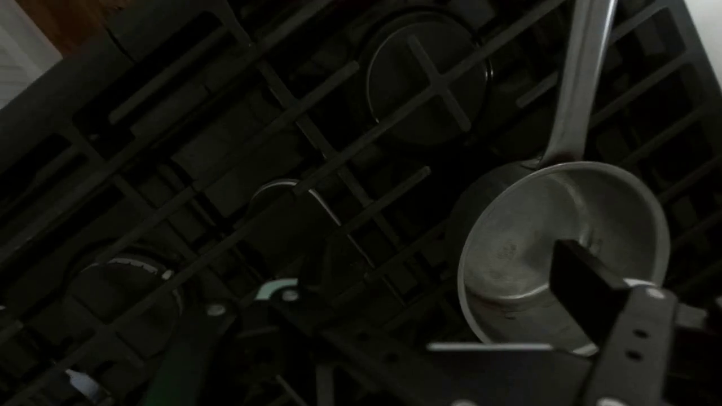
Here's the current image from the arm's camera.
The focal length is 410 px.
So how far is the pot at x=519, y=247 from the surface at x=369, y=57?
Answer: approximately 21.0 centimeters
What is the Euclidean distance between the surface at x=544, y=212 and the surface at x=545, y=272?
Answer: approximately 6.1 centimeters
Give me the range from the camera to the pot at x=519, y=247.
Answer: approximately 36.5 centimeters
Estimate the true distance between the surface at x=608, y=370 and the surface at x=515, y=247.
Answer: approximately 30.0 centimeters
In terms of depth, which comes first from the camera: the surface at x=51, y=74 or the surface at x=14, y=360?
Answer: the surface at x=51, y=74
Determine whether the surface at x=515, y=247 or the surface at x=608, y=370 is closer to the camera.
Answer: the surface at x=608, y=370
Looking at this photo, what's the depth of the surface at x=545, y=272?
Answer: approximately 37.5 centimeters
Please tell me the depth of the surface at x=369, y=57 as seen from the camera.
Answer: approximately 35.1 centimeters
